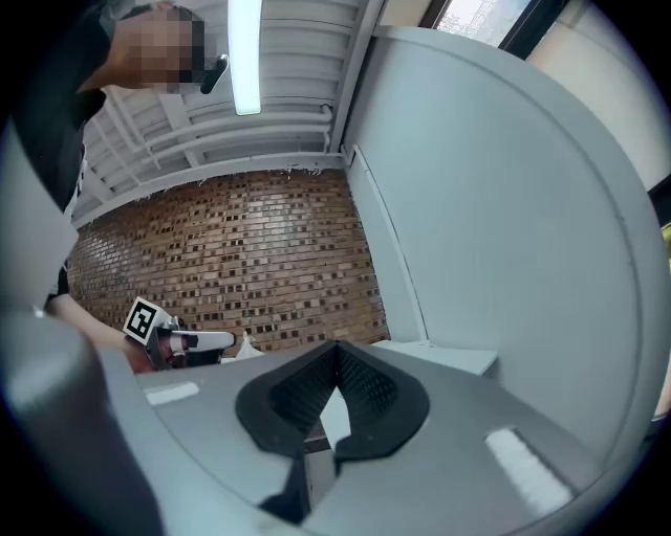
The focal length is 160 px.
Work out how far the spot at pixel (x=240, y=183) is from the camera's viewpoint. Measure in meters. The spot at pixel (x=240, y=183) sits about 1.261 meters away.
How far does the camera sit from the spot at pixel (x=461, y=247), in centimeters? I'd say 52.2 centimeters.
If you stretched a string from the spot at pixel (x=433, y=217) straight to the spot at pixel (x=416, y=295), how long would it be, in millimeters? I'd say 421 millimeters.
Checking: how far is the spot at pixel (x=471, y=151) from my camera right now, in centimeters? Roughly 39.0 centimeters.
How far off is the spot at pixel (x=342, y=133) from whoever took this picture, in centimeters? About 138.4 centimeters.
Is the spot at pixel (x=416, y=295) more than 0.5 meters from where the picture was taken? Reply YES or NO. YES
